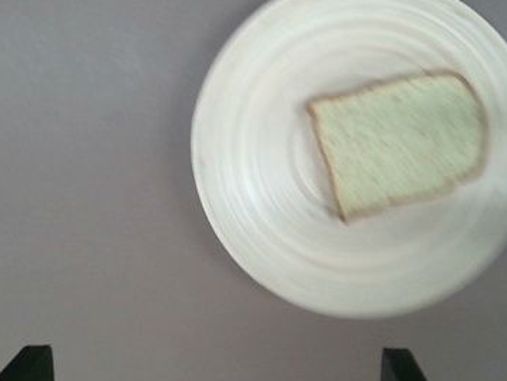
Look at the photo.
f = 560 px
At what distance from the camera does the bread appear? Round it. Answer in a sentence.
Its depth is about 50cm.
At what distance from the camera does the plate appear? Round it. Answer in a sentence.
Its depth is about 49cm.
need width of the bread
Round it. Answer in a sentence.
It measures about 15cm.
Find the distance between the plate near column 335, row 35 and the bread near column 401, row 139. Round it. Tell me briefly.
approx 11cm
